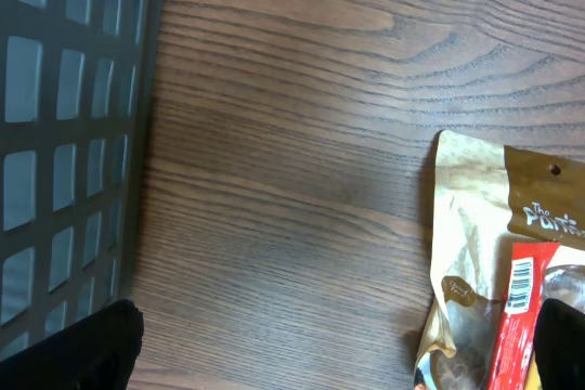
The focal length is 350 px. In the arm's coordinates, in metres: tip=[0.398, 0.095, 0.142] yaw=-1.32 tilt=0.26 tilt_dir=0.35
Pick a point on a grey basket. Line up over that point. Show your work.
Grey basket: pixel (67, 48)
Going straight down, the gripper lands at: (335, 202)
Gap right in the picture ~ -0.099 m
Gap up in the picture ~ 0.080 m
Picture right, in the arm's axes = (cos(yaw), sin(yaw)) = (cos(-1.32), sin(-1.32)) = (0.248, -0.969)
Picture up, in the arm's axes = (-sin(yaw), cos(yaw)) = (0.969, 0.248)
Move = gap right * picture right + gap up * picture up = -0.099 * (0.248, -0.969) + 0.080 * (0.969, 0.248) = (0.053, 0.116) m
Target = tip + move = (0.398, 0.095) + (0.053, 0.116) = (0.451, 0.211) m
Distance to move = sqrt(0.053**2 + 0.116**2) = 0.128 m
Lined up to begin with (within 0.02 m)? 0.128 >= 0.02, so no
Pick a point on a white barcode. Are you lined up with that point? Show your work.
White barcode: pixel (522, 265)
Going straight down, the gripper lands at: (335, 202)
Gap right in the picture ~ 0.107 m
Gap up in the picture ~ -0.024 m
Picture right, in the arm's axes = (cos(yaw), sin(yaw)) = (cos(-1.32), sin(-1.32)) = (0.248, -0.969)
Picture up, in the arm's axes = (-sin(yaw), cos(yaw)) = (0.969, 0.248)
Move = gap right * picture right + gap up * picture up = 0.107 * (0.248, -0.969) + (-0.024) * (0.969, 0.248) = (0.003, -0.110) m
Target = tip + move = (0.398, 0.095) + (0.003, -0.110) = (0.401, -0.015) m
Distance to move = sqrt(0.003**2 + (-0.110)**2) = 0.110 m
Lined up (within 0.02 m)? 0.110 >= 0.02, so no
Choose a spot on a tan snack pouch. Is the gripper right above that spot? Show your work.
Tan snack pouch: pixel (518, 195)
Going straight down, the gripper lands at: (335, 202)
Gap right in the picture ~ 0.113 m
Gap up in the picture ~ 0.011 m
Picture right, in the arm's axes = (cos(yaw), sin(yaw)) = (cos(-1.32), sin(-1.32)) = (0.248, -0.969)
Picture up, in the arm's axes = (-sin(yaw), cos(yaw)) = (0.969, 0.248)
Move = gap right * picture right + gap up * picture up = 0.113 * (0.248, -0.969) + 0.011 * (0.969, 0.248) = (0.039, -0.107) m
Target = tip + move = (0.398, 0.095) + (0.039, -0.107) = (0.437, -0.012) m
Distance to move = sqrt(0.039**2 + (-0.107)**2) = 0.114 m
Lined up (within 0.02 m)? 0.114 >= 0.02, so no
